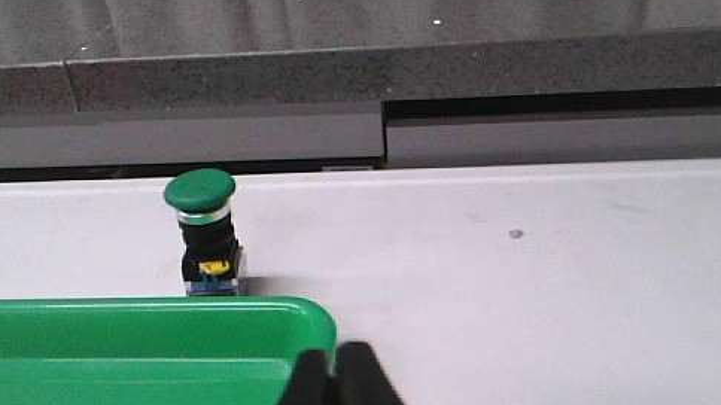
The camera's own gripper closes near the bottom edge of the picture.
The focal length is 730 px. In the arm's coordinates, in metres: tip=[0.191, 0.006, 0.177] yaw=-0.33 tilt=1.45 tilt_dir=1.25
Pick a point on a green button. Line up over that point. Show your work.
Green button: at (201, 189)
Going straight down, the gripper lands: below the image
Offset right in the image ≈ -0.078 m
Offset up in the image ≈ 0.258 m
Image right, in the arm's axes = (cos(yaw), sin(yaw)) = (cos(-0.33), sin(-0.33)) = (0.946, -0.324)
Image up, in the arm's axes = (-sin(yaw), cos(yaw)) = (0.324, 0.946)
Move = offset right · image right + offset up · image up = -0.078 · (0.946, -0.324) + 0.258 · (0.324, 0.946) = (0.010, 0.269) m
Goal = tip + move = (0.191, 0.006) + (0.010, 0.269) = (0.201, 0.275) m
Distance to move = √(0.010² + 0.269²) = 0.269 m
Lined up already (within 0.02 m)? 0.269 ≥ 0.02, so no
